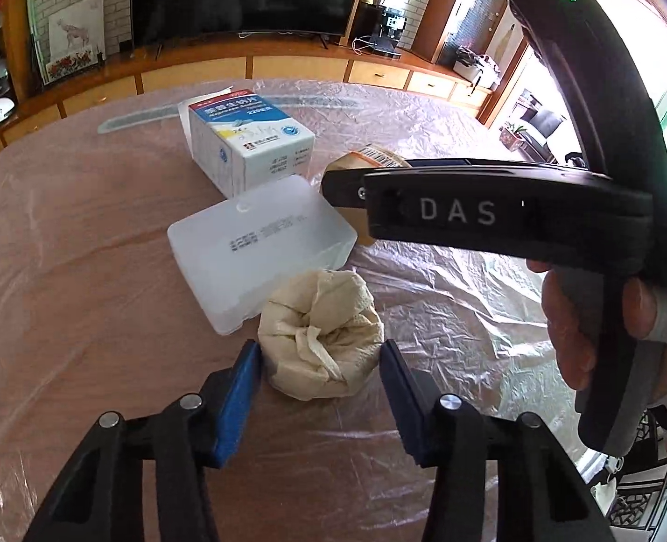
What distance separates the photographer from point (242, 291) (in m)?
0.112

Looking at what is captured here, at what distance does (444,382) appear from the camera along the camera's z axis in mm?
133

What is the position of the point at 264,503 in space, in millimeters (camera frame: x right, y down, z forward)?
(-27, 95, 86)

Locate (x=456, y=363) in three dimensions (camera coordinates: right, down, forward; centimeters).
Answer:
(6.8, 5.0, 14.1)

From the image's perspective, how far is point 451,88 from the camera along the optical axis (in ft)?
5.564

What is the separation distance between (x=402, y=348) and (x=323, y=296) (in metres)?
0.053

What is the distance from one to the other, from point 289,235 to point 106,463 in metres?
0.113

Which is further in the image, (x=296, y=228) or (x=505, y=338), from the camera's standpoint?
(x=505, y=338)

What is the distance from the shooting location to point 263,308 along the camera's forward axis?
117 mm

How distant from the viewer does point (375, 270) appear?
0.520ft

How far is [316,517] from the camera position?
87 millimetres

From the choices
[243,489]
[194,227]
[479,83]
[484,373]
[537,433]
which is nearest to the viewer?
[537,433]

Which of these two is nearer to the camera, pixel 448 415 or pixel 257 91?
pixel 448 415

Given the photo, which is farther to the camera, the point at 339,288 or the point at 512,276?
the point at 512,276

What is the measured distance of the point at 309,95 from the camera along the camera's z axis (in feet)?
0.842

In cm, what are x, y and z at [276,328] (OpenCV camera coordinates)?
(-2.2, 2.2, 10.8)

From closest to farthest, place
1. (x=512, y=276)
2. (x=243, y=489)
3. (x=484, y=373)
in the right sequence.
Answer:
(x=243, y=489) → (x=484, y=373) → (x=512, y=276)

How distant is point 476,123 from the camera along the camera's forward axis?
0.342 meters

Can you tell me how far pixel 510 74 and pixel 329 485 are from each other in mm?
2616

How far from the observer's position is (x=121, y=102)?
0.666 feet

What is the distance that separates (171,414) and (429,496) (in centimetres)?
12.1

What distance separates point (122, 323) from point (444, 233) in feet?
0.466

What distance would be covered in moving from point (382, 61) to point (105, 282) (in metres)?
1.829
